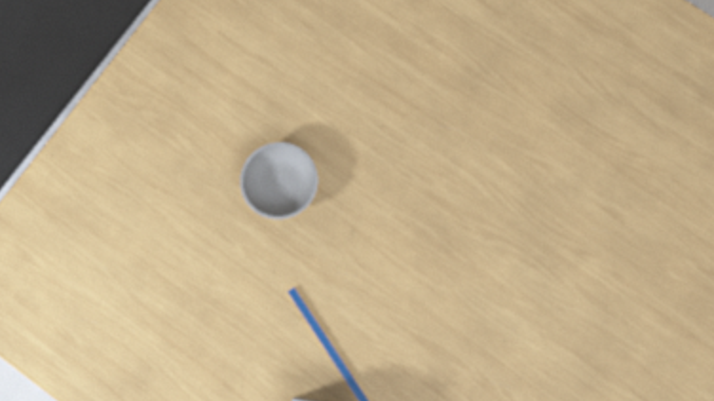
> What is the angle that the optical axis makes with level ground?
82 deg
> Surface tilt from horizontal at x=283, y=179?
0 deg
